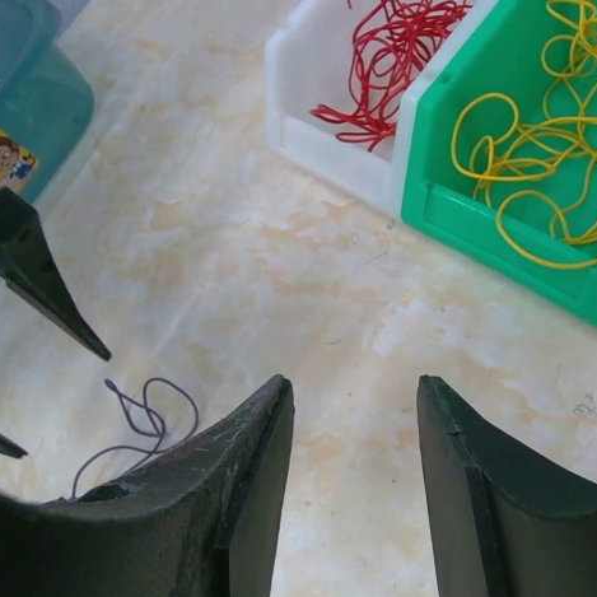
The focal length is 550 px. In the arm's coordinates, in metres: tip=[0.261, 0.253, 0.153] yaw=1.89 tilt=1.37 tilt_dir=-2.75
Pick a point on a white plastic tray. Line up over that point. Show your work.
White plastic tray: at (309, 45)
Where the gripper would land: (465, 478)
Offset right in the picture ≈ -0.058 m
Offset up in the picture ≈ 0.248 m
Picture right, in the arm's axes = (cos(yaw), sin(yaw)) = (cos(1.89), sin(1.89)) = (-0.314, 0.949)
Picture up, in the arm's axes = (-sin(yaw), cos(yaw)) = (-0.949, -0.314)
Move = offset right · picture right + offset up · picture up = -0.058 · (-0.314, 0.949) + 0.248 · (-0.949, -0.314) = (-0.217, -0.133) m
Goal = tip + move = (0.261, 0.253) + (-0.217, -0.133) = (0.044, 0.120) m
Length of the move = √((-0.217)² + (-0.133)²) = 0.255 m
Lined up to begin with (within 0.02 m)? 0.255 ≥ 0.02, so no
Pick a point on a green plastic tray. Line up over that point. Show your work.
Green plastic tray: at (497, 60)
Where the gripper would land: (465, 478)
Offset right in the picture ≈ 0.048 m
Offset up in the picture ≈ 0.184 m
Picture right, in the arm's axes = (cos(yaw), sin(yaw)) = (cos(1.89), sin(1.89)) = (-0.314, 0.949)
Picture up, in the arm's axes = (-sin(yaw), cos(yaw)) = (-0.949, -0.314)
Move = offset right · picture right + offset up · picture up = 0.048 · (-0.314, 0.949) + 0.184 · (-0.949, -0.314) = (-0.190, -0.012) m
Goal = tip + move = (0.261, 0.253) + (-0.190, -0.012) = (0.071, 0.241) m
Length of the move = √((-0.190)² + (-0.012)²) = 0.190 m
Lined up to begin with (within 0.02 m)? 0.190 ≥ 0.02, so no
